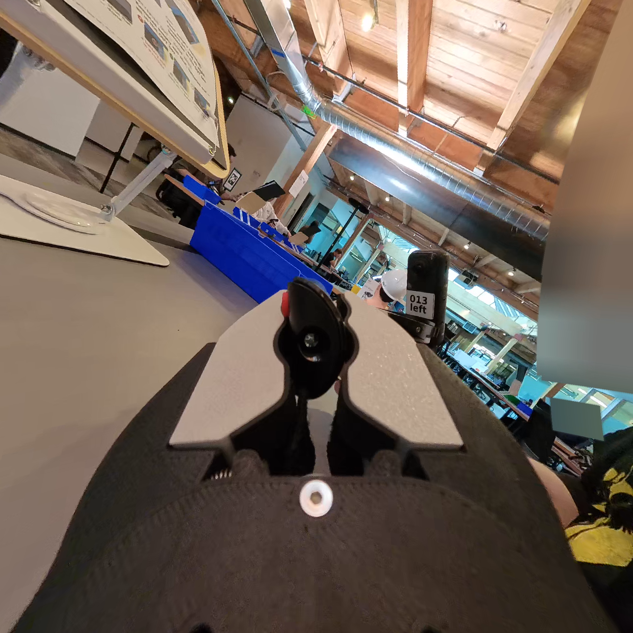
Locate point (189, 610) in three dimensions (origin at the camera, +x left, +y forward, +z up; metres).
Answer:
(0.018, 0.038, -0.041)

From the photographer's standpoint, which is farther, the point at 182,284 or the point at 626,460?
the point at 182,284

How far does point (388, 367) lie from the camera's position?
82mm

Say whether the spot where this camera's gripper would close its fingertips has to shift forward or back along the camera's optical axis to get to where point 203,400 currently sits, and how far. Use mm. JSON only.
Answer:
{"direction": "back", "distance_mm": 71}

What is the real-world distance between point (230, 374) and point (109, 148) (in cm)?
646.0

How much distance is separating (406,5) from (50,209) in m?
3.445

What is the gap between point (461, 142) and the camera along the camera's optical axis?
146.95 inches

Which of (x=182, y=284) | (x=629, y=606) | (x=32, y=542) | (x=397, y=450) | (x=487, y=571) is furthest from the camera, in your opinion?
(x=182, y=284)

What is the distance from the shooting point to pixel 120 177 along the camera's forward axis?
14.672ft

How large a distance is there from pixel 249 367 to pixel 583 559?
313 millimetres

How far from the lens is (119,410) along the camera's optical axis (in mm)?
164

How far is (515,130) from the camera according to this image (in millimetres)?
3169

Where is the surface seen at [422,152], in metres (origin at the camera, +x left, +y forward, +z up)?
(-1.431, 3.586, 2.215)

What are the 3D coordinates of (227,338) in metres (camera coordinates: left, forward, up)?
(0.032, 0.094, -0.008)

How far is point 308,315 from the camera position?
9.5 cm

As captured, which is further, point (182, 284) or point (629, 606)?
point (182, 284)

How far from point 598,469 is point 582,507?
42mm

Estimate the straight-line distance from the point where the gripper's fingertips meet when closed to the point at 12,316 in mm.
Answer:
204

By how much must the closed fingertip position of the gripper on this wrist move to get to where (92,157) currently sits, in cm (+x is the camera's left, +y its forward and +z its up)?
(354.2, 405.6, 249.9)

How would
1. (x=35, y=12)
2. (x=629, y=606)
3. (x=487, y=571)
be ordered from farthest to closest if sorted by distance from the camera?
(x=35, y=12) → (x=629, y=606) → (x=487, y=571)

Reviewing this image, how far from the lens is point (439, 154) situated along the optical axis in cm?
390.0

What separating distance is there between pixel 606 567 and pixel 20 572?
0.341 metres

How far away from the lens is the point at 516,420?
3.594 m

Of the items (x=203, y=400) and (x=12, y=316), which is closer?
(x=203, y=400)

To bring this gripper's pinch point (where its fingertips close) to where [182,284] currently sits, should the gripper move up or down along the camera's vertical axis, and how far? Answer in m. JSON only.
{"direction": "up", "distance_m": 0.037}

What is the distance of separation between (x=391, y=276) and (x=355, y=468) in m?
1.714

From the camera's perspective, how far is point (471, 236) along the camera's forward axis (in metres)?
3.986
